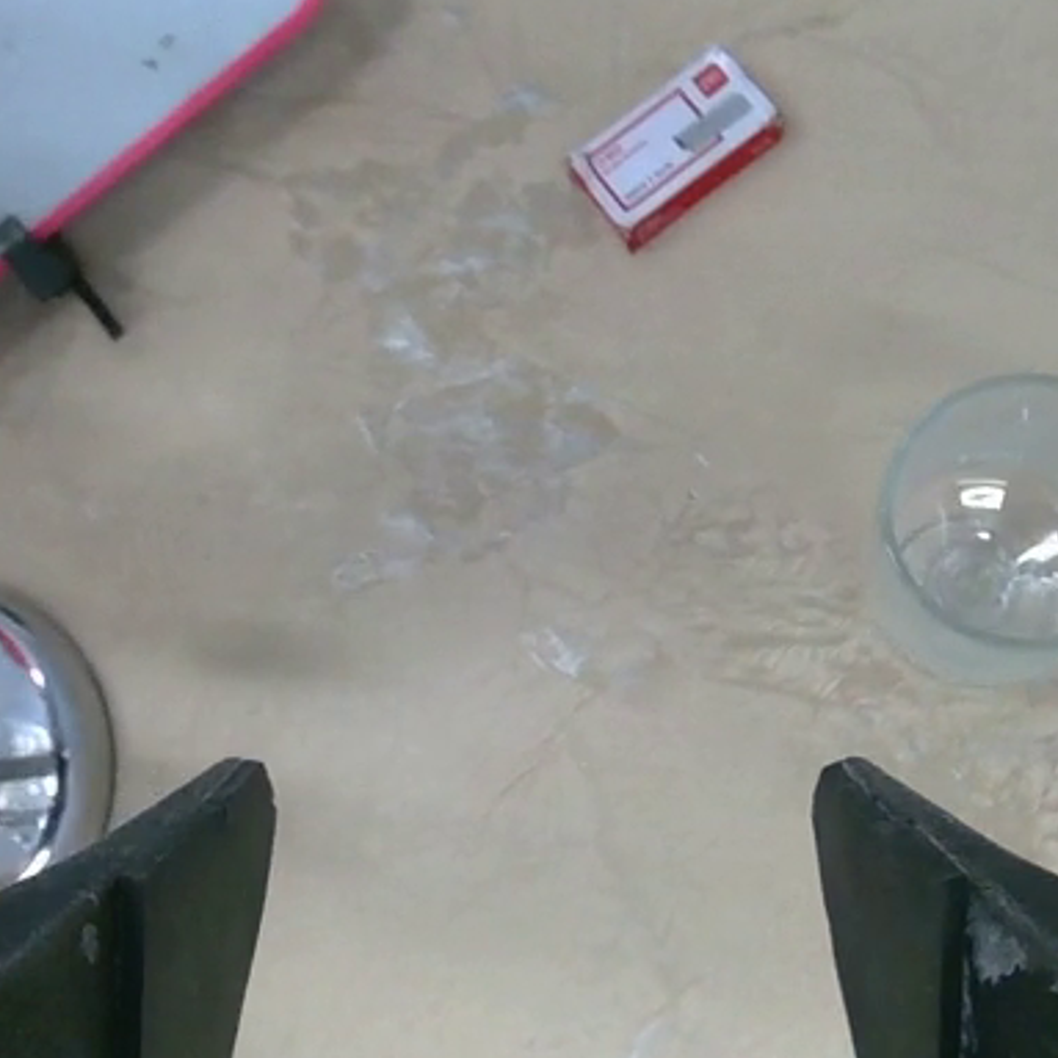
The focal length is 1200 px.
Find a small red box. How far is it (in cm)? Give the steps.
Location: (691, 136)
Endpoints: (598, 206), (757, 86)
Apparent size = sqrt((757 - 598)**2 + (206 - 86)**2) = 199 px
True size ~ 6.9 cm
Depth = focal length * true size / apparent size = 1200 * 6.9 / 199 = 41.6 cm
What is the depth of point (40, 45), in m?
0.415
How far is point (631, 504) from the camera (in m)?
0.419
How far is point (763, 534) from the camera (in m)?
0.409
